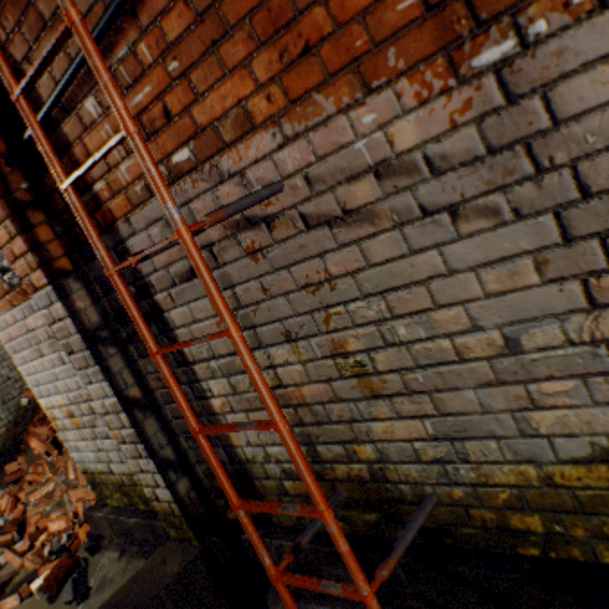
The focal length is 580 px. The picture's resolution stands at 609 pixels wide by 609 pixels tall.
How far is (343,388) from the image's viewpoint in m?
2.18

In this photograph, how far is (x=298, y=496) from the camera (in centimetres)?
264

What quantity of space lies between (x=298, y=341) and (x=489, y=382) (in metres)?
0.70

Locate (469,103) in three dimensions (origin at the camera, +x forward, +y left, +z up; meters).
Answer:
(1.50, -0.39, 0.49)

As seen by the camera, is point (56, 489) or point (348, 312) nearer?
point (348, 312)

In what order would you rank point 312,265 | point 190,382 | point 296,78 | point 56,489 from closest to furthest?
point 296,78 → point 312,265 → point 190,382 → point 56,489

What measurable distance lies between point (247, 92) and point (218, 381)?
4.27 feet

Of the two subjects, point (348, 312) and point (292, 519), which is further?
point (292, 519)

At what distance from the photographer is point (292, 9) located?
162 centimetres

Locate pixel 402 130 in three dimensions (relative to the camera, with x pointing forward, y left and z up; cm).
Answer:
(162, -25, 47)

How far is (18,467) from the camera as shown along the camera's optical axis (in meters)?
7.45

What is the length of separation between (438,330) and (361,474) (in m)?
0.80

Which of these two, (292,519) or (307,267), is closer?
(307,267)

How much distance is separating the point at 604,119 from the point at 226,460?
2182mm

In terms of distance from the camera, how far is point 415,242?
5.75 feet

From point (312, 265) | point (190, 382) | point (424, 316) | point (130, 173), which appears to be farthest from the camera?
point (190, 382)

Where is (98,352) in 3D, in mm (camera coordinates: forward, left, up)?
(2759, 1036, -239)

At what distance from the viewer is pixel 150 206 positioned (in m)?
2.33

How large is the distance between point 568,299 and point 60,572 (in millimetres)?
3763

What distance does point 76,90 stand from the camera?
2218 mm

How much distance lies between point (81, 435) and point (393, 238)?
2.91 m

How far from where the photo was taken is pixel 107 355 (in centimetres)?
279

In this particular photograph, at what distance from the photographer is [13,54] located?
228 cm
